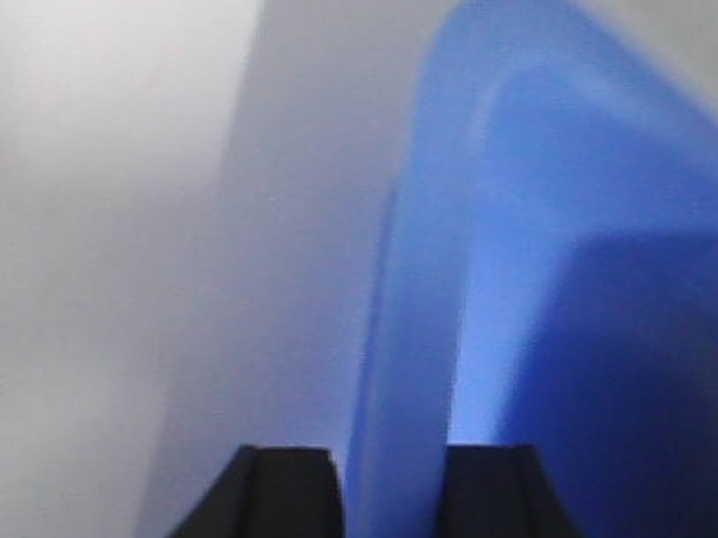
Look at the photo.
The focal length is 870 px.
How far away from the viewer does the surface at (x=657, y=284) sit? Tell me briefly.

The surface at (x=657, y=284) has a depth from the camera of 216 millimeters.

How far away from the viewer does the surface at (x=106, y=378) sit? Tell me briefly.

The surface at (x=106, y=378) has a depth from the camera of 147 millimeters.

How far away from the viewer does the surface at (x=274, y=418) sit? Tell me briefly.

The surface at (x=274, y=418) has a depth from the camera of 163 millimeters.

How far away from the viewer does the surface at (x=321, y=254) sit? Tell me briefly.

The surface at (x=321, y=254) has a depth from the camera of 175 millimeters.

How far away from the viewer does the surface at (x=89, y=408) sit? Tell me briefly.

The surface at (x=89, y=408) has a depth from the camera of 145 millimeters.

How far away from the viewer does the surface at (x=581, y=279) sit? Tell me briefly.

The surface at (x=581, y=279) has a depth from the camera of 199 millimeters.

